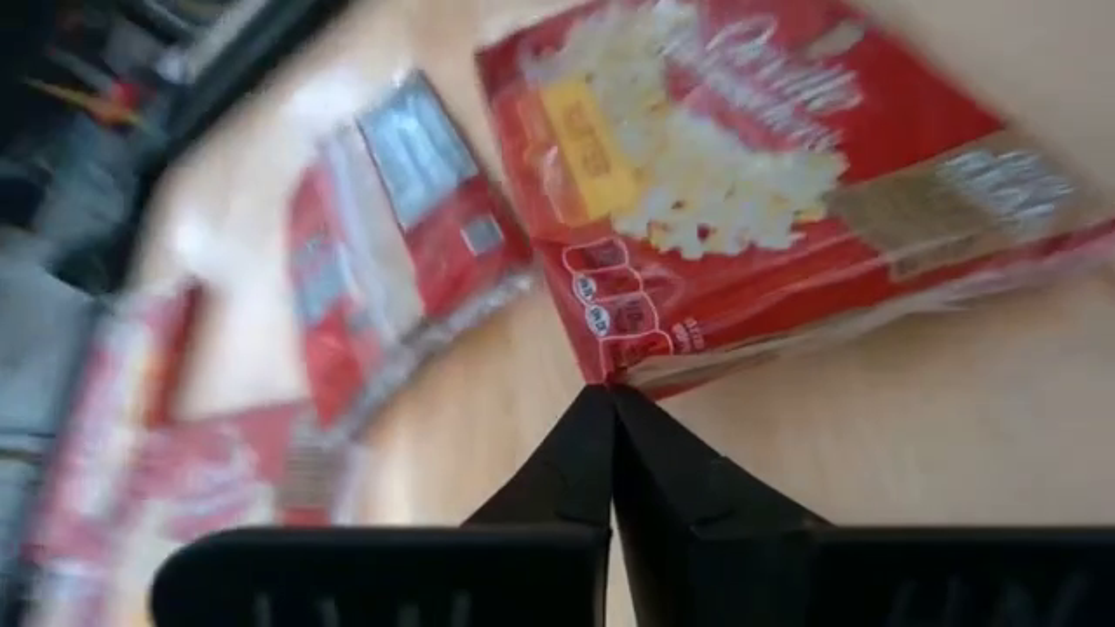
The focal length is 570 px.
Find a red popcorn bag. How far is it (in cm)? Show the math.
Location: (776, 194)
Edge pixels: (526, 229), (966, 95)
Apparent size = sqrt((966 - 526)^2 + (229 - 95)^2) = 460 px
Physical size ≈ 10.4 cm
Depth = focal length * physical size / apparent size = 570 * 10.4 / 460 = 12.9 cm
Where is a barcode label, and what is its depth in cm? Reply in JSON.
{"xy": [481, 234], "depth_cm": 19.3}
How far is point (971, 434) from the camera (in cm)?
10.8
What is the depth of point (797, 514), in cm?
6.0
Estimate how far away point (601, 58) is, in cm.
17.0
